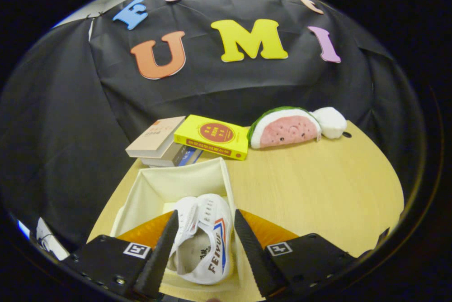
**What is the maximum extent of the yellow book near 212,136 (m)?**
0.252 metres

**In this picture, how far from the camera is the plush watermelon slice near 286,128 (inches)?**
17.6 inches

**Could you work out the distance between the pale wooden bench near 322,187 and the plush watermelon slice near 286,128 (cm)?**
25.6 centimetres

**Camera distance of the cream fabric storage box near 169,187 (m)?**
0.318 metres

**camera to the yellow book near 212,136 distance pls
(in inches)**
19.4 inches

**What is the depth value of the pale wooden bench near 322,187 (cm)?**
29.7 centimetres

